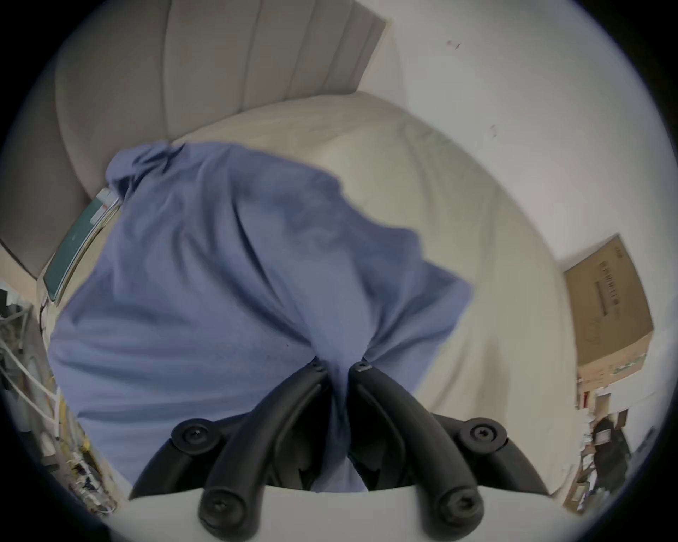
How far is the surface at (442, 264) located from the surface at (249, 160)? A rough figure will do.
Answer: 29 cm
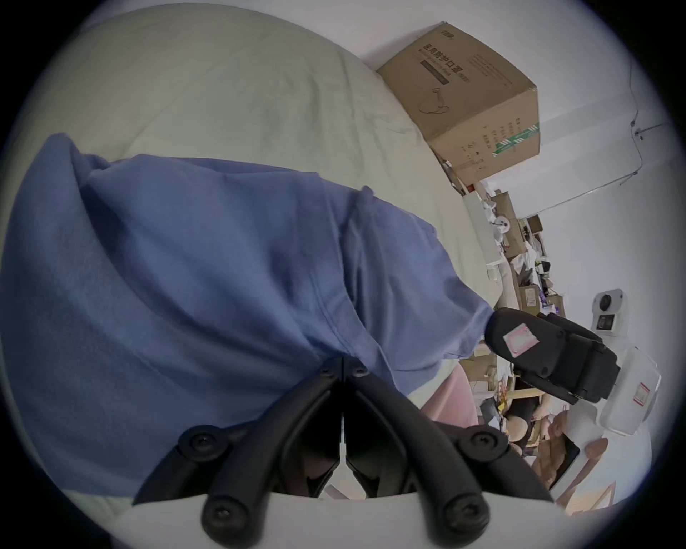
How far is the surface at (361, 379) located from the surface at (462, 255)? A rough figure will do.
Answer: 43 cm
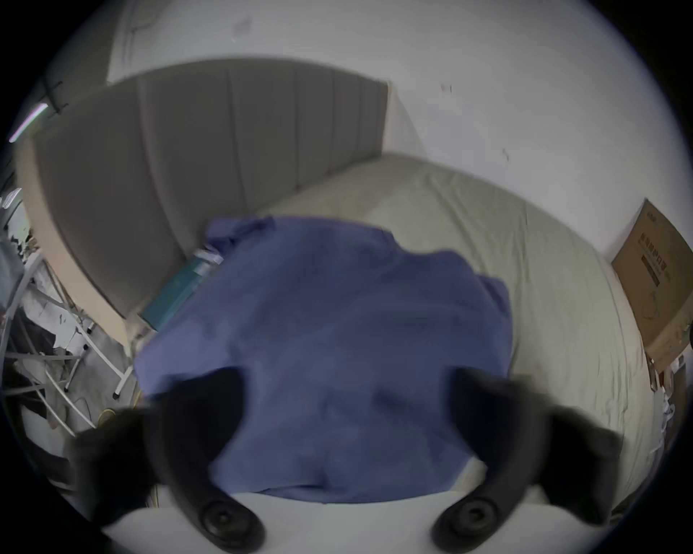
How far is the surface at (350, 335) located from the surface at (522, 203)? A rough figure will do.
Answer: 87 cm
